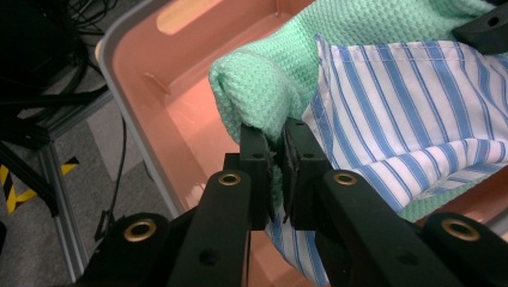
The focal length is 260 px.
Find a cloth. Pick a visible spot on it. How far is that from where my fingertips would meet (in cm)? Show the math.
Where the fingertips would meet: pixel (277, 148), depth ≈ 11.2 cm
Cloth: pixel (404, 116), depth ≈ 10.9 cm
Forward = object depth − fingertip depth = 10.9 − 11.2 = -0.3 cm
Right of the fingertips ≈ 5.3 cm
Down from the fingertips ≈ -1.3 cm
Distance = √(forward² + right² + down²) = √((-0.3)² + 5.3² + (-1.3)²) = 5.5 cm
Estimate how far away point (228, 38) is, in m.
0.29
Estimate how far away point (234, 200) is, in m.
0.07
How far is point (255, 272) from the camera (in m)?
0.20
